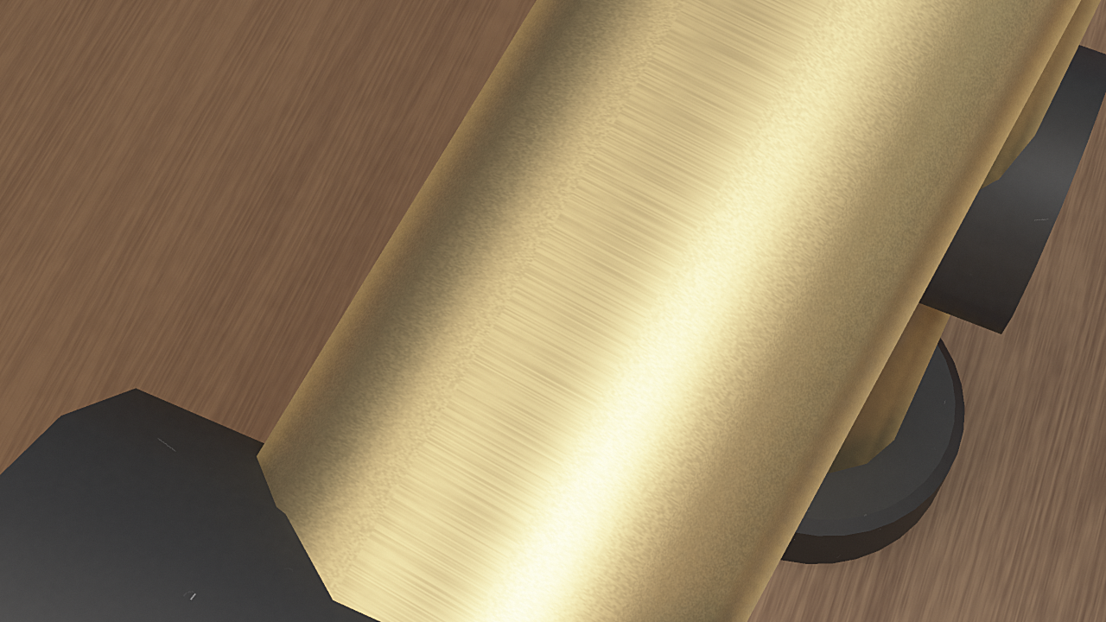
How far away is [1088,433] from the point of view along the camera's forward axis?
24.29 inches

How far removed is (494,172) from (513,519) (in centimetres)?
3.9

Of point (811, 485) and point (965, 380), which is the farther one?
point (965, 380)

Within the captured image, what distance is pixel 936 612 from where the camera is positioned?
23.08 inches

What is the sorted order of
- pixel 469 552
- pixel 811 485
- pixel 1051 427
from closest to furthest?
1. pixel 469 552
2. pixel 811 485
3. pixel 1051 427

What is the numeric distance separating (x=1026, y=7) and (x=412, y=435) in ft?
0.28

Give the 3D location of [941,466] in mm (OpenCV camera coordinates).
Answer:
(127, 51, 574)

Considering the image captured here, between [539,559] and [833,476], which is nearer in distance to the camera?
[539,559]

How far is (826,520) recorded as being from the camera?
1.851ft

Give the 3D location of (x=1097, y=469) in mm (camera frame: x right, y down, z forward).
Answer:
(189, 55, 611)

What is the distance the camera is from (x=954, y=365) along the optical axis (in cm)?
59.4

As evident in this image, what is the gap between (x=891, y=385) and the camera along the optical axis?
0.52 meters

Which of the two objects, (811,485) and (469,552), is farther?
(811,485)

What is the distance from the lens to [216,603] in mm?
169

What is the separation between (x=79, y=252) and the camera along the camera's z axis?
5.482 feet

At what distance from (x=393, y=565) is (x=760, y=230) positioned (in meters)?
0.05

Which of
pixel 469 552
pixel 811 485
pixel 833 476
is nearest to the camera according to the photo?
pixel 469 552

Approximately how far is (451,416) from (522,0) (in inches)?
65.72

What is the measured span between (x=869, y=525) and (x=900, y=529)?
23mm

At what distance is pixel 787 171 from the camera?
0.18 meters

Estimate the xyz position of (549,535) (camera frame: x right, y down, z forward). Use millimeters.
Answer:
(0, 22, 174)

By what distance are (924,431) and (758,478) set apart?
0.41 metres

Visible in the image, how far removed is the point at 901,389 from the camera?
52.5cm
